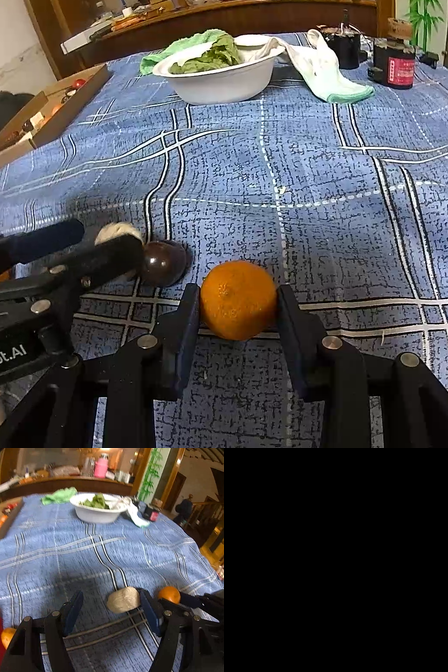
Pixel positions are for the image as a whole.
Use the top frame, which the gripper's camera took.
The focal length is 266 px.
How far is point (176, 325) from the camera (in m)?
0.086
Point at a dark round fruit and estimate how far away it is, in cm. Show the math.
Location: (164, 264)
Edge pixels: (158, 287), (171, 241)
Size in the image = sqrt((171 - 158)**2 + (287 - 241)**2) = 48 px
True size ~ 2.6 cm
Distance from the camera = focal length * true size / size in the image = 266 * 2.6 / 48 = 14.4 cm
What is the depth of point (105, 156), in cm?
24.9
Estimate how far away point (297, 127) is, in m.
0.222
